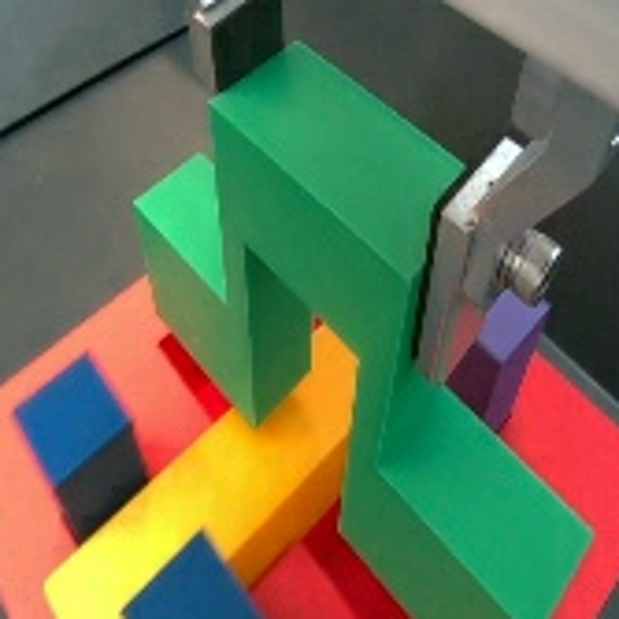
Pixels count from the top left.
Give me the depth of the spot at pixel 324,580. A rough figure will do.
0.22 m.
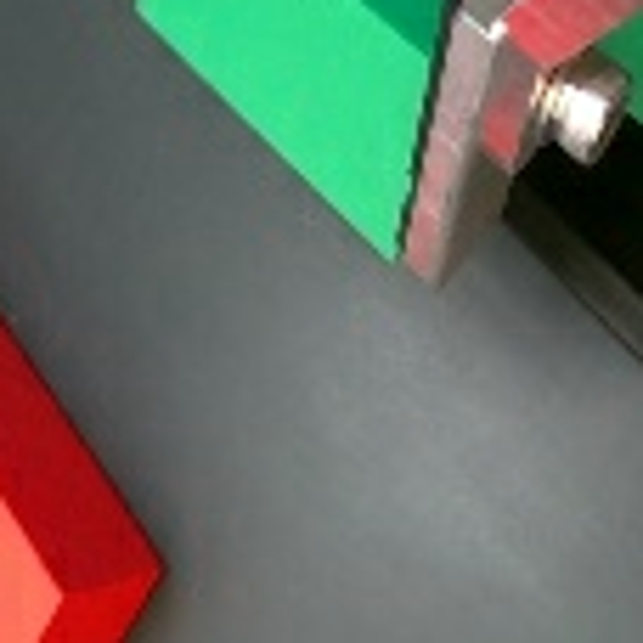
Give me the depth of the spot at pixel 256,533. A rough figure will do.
0.26 m.
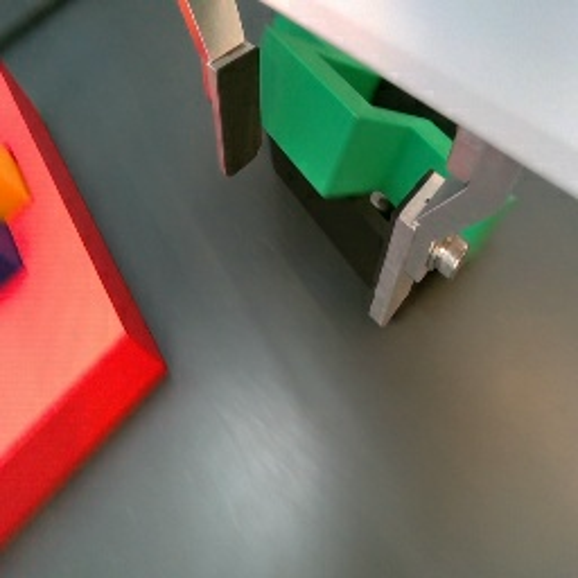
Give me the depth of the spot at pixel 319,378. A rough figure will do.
0.21 m.
